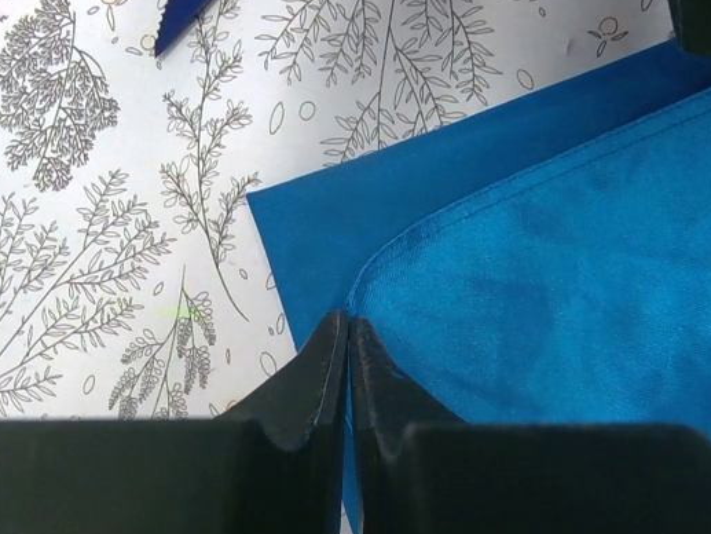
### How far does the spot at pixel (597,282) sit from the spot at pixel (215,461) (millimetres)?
That's roughly 151 mm.

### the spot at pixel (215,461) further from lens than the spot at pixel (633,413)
No.

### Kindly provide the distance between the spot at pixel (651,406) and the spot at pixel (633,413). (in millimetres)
That's roughly 5 mm.

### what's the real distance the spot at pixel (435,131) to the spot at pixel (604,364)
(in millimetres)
Best guess: 87 mm.

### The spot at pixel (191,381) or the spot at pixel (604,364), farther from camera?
That's the spot at pixel (191,381).

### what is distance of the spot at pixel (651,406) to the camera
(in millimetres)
About 157 mm from the camera.

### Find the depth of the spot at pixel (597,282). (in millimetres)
It's about 160 mm away.

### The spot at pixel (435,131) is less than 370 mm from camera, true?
Yes.

